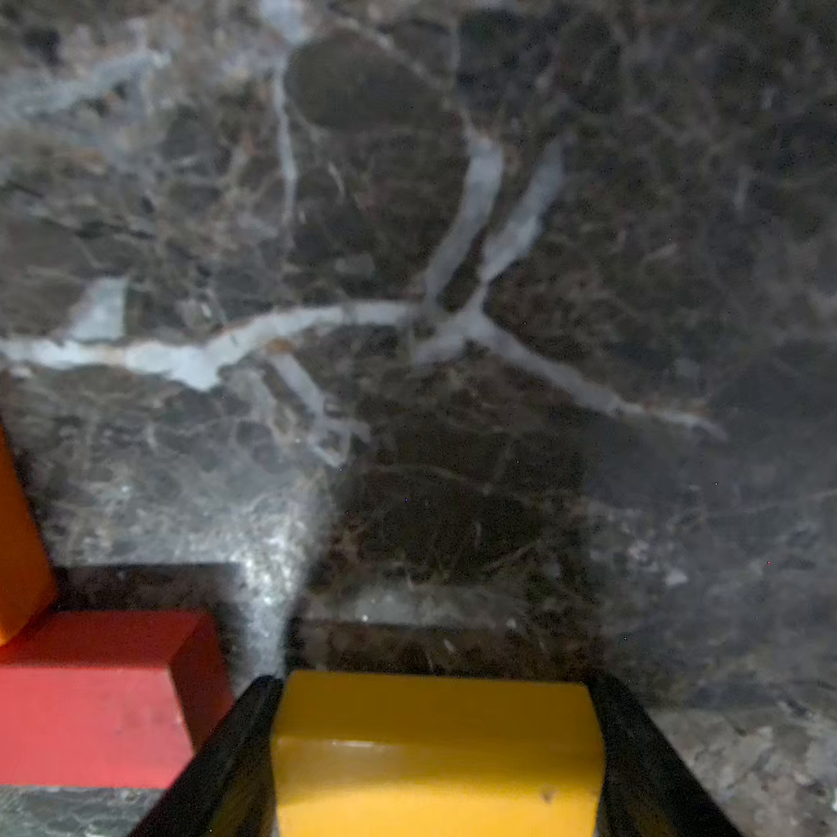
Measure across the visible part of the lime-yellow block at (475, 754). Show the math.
True size ~ 5.9 cm
Edge pixels: (272, 754), (603, 754)
Size in the image = 603 - 272 = 331 px
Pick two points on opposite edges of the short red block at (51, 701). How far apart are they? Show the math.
True size ~ 3.2 cm
Edge pixels: (51, 614), (51, 785)
Size in the image = 785 - 614 = 171 px
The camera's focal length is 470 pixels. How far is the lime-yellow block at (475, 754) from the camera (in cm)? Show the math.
Depth = focal length * true size / size in the image = 470 * 5.9 / 331 = 8.4 cm
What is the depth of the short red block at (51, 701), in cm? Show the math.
Depth = focal length * true size / size in the image = 470 * 3.2 / 171 = 8.8 cm
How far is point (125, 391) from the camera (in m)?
0.083
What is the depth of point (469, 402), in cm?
7.9
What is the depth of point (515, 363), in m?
0.077
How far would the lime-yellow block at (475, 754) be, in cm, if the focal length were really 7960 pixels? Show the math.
Depth = focal length * true size / size in the image = 7960 * 5.9 / 331 = 141.9 cm
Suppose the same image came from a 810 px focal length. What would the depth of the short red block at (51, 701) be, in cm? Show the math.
Depth = focal length * true size / size in the image = 810 * 3.2 / 171 = 15.2 cm
